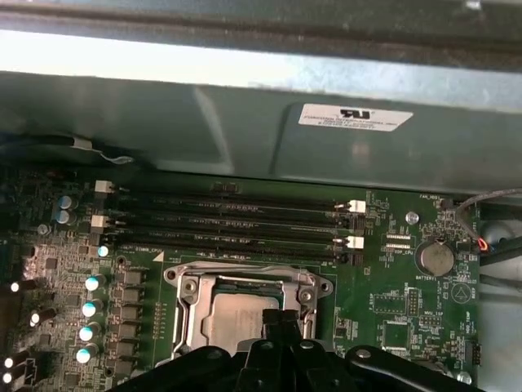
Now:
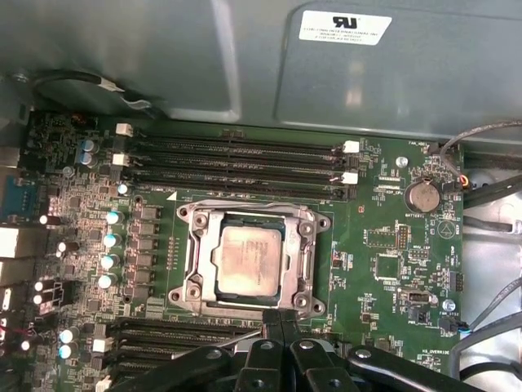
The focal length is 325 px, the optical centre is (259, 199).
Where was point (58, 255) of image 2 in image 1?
[32, 324]
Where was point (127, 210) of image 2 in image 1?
[109, 272]
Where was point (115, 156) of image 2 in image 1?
[94, 218]
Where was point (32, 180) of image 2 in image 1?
[4, 239]
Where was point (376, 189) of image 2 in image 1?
[383, 249]
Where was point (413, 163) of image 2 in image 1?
[425, 220]
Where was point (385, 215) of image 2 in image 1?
[393, 277]
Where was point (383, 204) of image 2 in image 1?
[391, 265]
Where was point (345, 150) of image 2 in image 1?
[350, 209]
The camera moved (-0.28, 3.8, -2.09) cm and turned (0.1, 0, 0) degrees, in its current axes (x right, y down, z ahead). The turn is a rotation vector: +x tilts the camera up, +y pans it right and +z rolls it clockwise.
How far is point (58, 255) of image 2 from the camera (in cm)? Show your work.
Same point in image 1: (32, 324)
Lens distortion: small
Corrected for the turn = (32, 324) rotated by (-0.1, 0, 0) degrees = (32, 325)
Shift in y = 325 - 255 = 70 px
Pixels from centre = 325 - 199 = 126 px
Depth = (focal length × move down - pixels from centre × move ahead) / shift = (325 × 3.8 - 126 × (-2.09)) / 70 = (1235 - (-263.34)) / 70 = 1498.34 / 70 = 21.4 cm
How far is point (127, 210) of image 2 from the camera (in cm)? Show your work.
Same point in image 1: (109, 272)
Lens distortion: small
Corrected for the turn = (109, 272) rotated by (-0.1, 0, 0) degrees = (109, 273)
Shift in y = 273 - 210 = 63 px
Pixels from centre = 273 - 199 = 74 px
Depth = (focal length × move down - pixels from centre × move ahead) / shift = (325 × 3.8 - 74 × (-2.09)) / 63 = (1235 - (-154.66)) / 63 = 1389.66 / 63 = 22.1 cm
